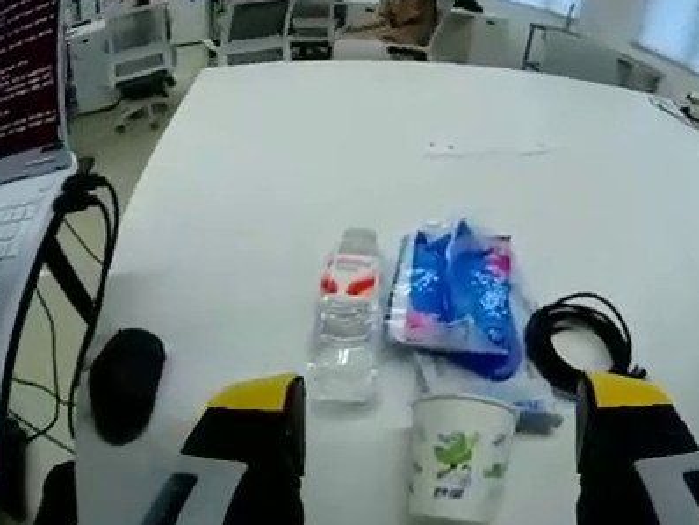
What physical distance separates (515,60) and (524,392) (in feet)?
12.099

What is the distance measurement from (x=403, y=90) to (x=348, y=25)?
241.4cm

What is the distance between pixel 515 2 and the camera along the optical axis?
3.031 metres

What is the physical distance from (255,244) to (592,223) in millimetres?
440

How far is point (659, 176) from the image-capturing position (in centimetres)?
55.7

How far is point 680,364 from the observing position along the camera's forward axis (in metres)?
0.259

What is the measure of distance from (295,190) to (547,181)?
38.1 cm

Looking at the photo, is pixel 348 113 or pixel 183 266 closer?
pixel 183 266

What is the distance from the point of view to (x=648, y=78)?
1.707 metres

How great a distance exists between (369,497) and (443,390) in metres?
0.103

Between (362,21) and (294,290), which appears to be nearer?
(294,290)

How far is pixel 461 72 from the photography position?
3.141 feet

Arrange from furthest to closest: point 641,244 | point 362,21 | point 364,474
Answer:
point 362,21
point 641,244
point 364,474

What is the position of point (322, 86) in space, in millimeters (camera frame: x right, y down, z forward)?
(-78, -394, 785)

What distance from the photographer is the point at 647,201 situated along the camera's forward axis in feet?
1.586

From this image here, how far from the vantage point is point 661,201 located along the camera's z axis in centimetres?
48.5

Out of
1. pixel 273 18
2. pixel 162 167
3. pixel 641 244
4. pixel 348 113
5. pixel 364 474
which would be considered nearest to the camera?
pixel 364 474

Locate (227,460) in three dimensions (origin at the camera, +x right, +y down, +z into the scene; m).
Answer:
(-0.032, 0.047, 0.077)

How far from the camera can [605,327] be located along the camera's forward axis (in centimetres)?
29.3

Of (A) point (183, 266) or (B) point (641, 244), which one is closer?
(A) point (183, 266)

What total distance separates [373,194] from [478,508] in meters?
0.381

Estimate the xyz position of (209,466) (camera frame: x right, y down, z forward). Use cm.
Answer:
(-3.5, 4.7, 7.3)

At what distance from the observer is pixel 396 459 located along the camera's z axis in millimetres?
237
